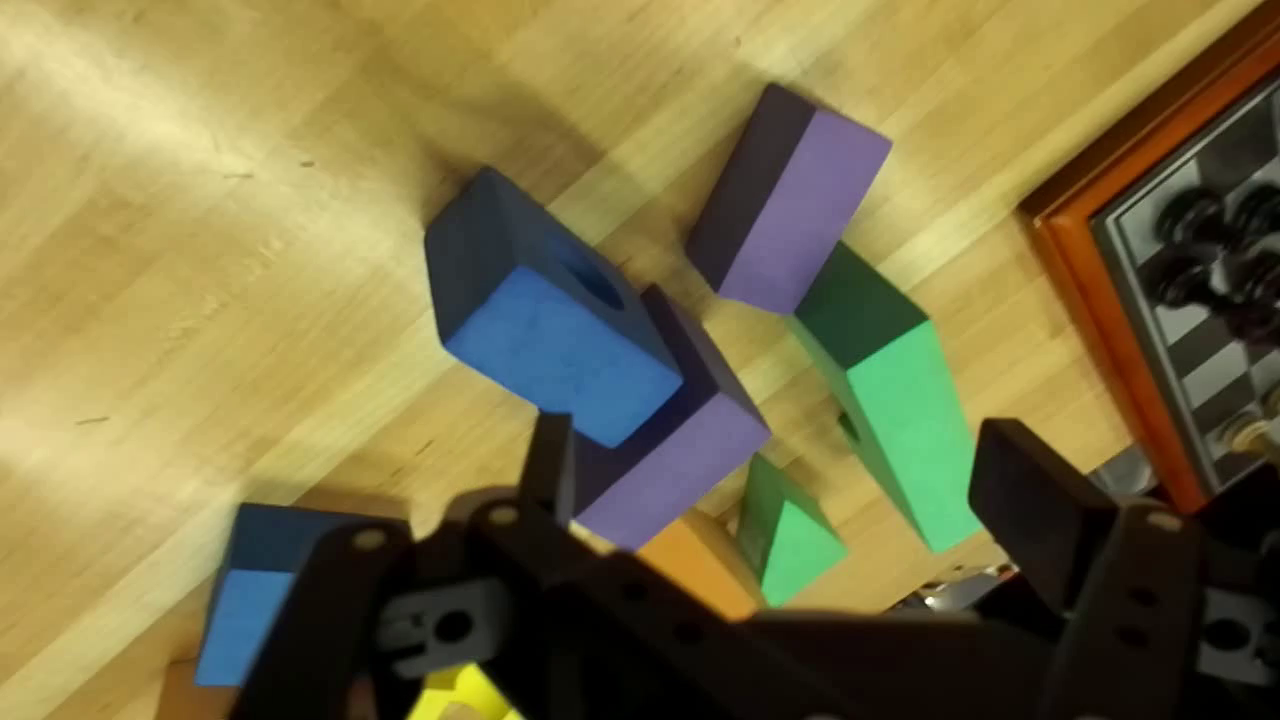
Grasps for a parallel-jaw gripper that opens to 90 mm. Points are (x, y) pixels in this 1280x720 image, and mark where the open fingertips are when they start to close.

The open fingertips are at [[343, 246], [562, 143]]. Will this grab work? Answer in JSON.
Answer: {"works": false, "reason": "slips"}

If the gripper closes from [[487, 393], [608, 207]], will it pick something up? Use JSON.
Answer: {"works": true}

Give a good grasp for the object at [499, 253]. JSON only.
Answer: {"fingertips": [[483, 386], [630, 245]]}

